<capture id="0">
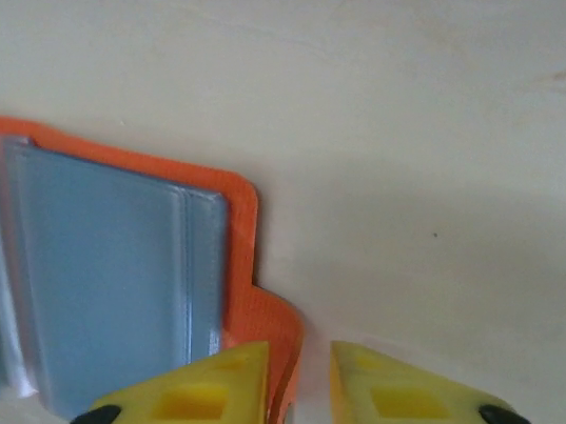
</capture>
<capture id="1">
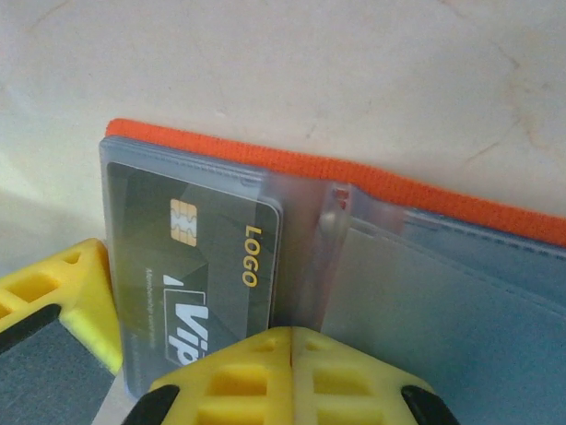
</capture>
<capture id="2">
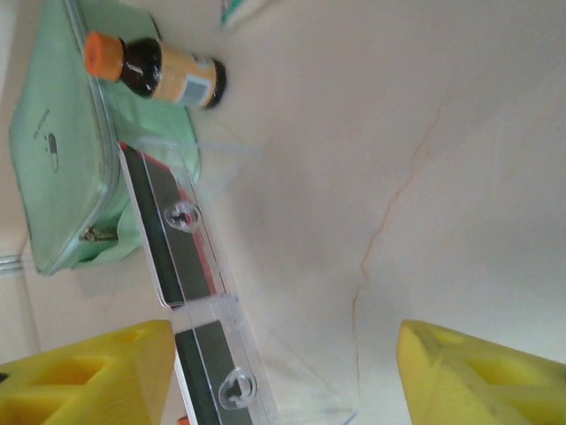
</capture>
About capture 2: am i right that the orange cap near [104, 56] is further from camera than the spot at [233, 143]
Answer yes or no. No
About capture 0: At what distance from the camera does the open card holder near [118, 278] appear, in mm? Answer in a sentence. Along the camera's viewing axis, the open card holder near [118, 278] is 112 millimetres out.
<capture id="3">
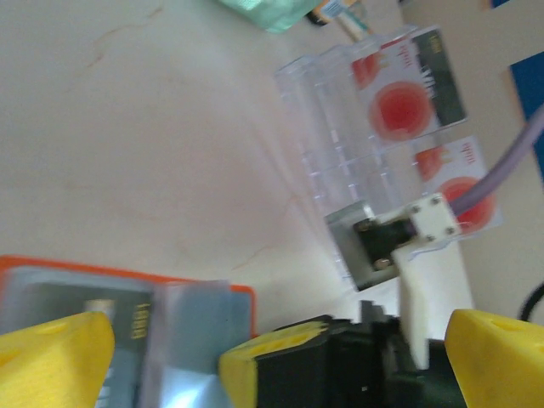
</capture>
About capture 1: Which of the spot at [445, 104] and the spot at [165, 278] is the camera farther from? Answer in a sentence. When the spot at [445, 104] and the spot at [165, 278] are compared by camera distance, the farther is the spot at [165, 278].
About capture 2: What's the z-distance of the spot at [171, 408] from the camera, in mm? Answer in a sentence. The depth of the spot at [171, 408] is 389 millimetres.
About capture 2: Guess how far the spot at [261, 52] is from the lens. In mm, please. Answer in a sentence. The spot at [261, 52] appears at a camera distance of 264 millimetres.
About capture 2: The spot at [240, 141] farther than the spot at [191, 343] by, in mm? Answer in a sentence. Subtracting the depth of the spot at [191, 343] from that of the spot at [240, 141] gives 118 millimetres.
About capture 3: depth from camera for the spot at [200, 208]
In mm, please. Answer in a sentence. Relative to the camera, the spot at [200, 208] sits at a depth of 212 millimetres.
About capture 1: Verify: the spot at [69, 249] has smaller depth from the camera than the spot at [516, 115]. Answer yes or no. No
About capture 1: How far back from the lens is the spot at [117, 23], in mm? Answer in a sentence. In camera coordinates, the spot at [117, 23] has a depth of 96 millimetres.
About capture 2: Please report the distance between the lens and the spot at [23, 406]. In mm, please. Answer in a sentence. The range from the camera to the spot at [23, 406] is 60 millimetres.
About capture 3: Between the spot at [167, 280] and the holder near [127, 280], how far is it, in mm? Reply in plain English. Straight-line distance, the holder near [127, 280] to the spot at [167, 280]: 22 millimetres.
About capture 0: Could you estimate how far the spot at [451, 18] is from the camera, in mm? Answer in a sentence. Measured from the camera, the spot at [451, 18] is 76 millimetres away.
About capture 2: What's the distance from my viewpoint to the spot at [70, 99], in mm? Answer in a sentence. From where the picture was taken, the spot at [70, 99] is about 298 millimetres away.
